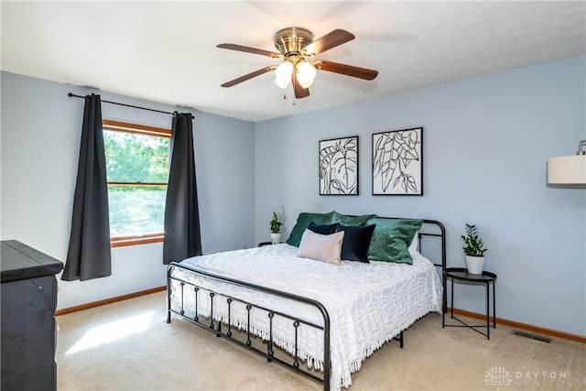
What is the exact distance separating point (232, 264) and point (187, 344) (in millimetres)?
772

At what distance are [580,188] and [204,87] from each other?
3.79 metres

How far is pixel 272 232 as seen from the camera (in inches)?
200

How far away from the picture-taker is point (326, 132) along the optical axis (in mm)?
4617

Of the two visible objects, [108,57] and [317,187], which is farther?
[317,187]

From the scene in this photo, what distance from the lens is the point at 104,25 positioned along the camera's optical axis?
230 cm

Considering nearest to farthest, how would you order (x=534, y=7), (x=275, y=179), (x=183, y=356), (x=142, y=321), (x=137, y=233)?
(x=534, y=7) → (x=183, y=356) → (x=142, y=321) → (x=137, y=233) → (x=275, y=179)

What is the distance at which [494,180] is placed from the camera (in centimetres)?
326

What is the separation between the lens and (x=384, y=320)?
8.04 feet

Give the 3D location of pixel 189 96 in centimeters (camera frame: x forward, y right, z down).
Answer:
(403, -128, -123)

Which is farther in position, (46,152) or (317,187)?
(317,187)

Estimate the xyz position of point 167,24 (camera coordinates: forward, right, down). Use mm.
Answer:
(2291, -892, -1213)

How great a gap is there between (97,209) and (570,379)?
4.54 metres

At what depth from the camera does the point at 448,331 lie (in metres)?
3.08

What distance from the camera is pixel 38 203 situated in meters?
3.40

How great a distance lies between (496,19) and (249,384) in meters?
3.02

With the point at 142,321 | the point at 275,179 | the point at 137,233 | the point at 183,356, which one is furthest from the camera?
the point at 275,179

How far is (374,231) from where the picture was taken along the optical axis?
3492 millimetres

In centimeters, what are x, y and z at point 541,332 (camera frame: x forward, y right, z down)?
(300, 230, 127)

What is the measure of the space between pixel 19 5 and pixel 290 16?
5.65ft

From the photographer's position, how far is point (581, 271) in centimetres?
282

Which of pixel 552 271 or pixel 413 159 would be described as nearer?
pixel 552 271

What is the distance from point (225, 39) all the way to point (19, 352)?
2.40 meters
